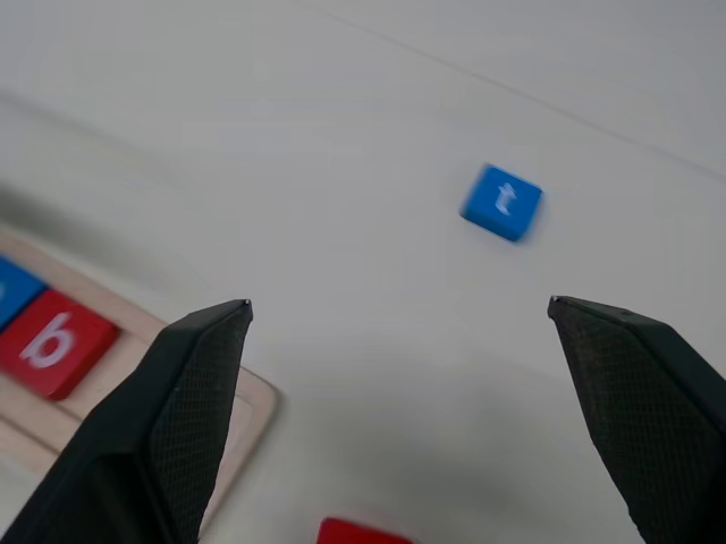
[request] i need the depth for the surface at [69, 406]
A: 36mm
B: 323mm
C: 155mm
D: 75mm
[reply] C
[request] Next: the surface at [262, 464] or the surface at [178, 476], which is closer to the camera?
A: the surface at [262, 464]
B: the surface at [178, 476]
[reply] B
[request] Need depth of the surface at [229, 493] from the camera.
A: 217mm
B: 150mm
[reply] B
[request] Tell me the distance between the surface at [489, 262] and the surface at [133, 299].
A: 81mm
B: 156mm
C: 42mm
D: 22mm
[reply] B
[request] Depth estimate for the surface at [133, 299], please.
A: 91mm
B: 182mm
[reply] B
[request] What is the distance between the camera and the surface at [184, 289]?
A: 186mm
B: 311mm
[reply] A
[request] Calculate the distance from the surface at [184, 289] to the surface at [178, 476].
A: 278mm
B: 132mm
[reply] B
